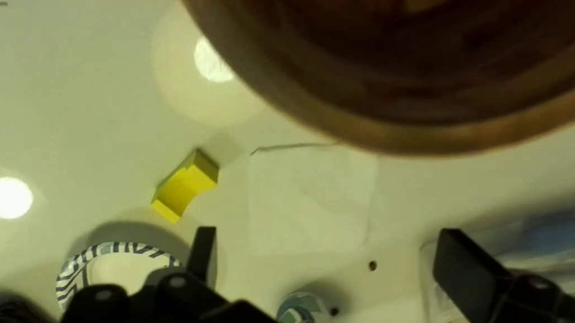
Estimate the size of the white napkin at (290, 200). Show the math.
Real size ≈ 12.4 cm
Opposite edges: (247, 202), (371, 199)
Apparent size = sqrt((371 - 247)^2 + (202 - 199)^2) = 124 px
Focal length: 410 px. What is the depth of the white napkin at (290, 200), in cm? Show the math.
Distance from the camera = focal length * real size / apparent size = 410 * 12.4 / 124 = 41.0 cm
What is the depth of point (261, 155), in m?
0.38
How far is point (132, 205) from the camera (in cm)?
40.7
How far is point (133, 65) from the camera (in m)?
0.34
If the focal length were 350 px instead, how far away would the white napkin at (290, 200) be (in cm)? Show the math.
Distance from the camera = focal length * real size / apparent size = 350 * 12.4 / 124 = 35.0 cm
